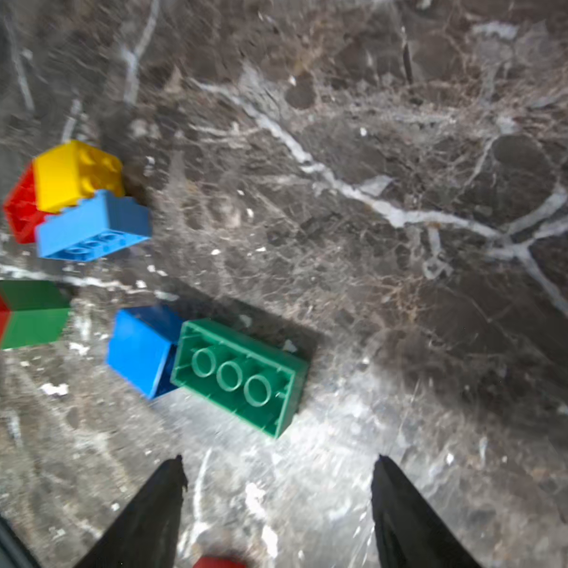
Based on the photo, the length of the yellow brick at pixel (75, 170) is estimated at 53 millimetres.
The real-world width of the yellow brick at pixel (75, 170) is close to 32 millimetres.
